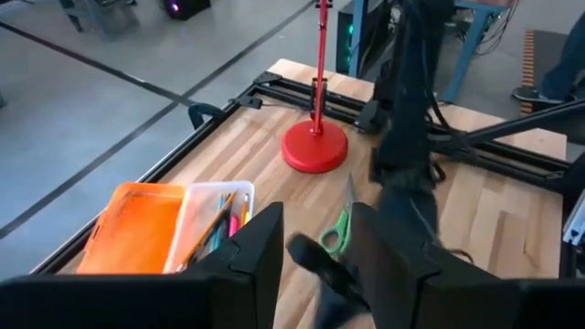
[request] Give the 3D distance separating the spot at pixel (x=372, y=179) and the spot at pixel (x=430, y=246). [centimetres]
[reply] It comes to 31.4 centimeters.
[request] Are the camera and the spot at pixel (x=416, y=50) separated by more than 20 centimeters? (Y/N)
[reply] Y
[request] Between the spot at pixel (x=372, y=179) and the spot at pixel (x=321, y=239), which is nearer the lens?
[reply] Closer: the spot at pixel (x=372, y=179)
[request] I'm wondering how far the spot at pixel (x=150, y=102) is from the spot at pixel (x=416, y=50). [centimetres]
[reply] I'd say 232.4 centimeters.
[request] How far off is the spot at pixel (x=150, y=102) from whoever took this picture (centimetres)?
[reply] It's roughly 226.0 centimeters from the lens.
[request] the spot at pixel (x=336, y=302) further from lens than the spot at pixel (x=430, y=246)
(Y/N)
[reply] Y
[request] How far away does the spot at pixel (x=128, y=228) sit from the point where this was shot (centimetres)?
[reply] The camera is 55.9 centimeters from the spot at pixel (x=128, y=228).
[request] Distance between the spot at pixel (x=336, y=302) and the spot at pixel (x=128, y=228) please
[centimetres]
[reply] That's roughly 41.9 centimeters.
